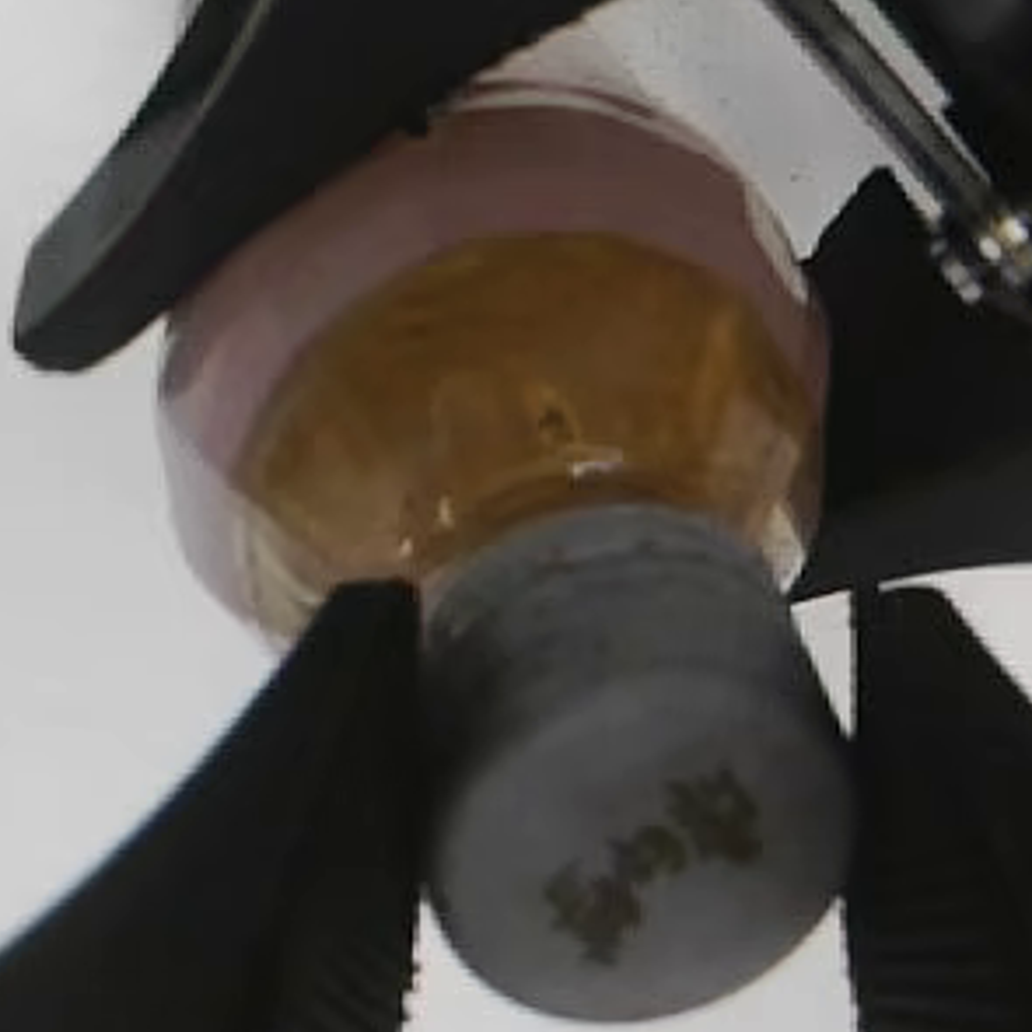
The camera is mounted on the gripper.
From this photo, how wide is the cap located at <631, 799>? 2.6cm
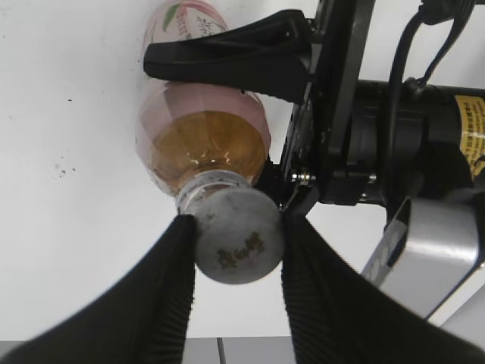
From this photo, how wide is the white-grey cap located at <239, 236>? 2.6cm
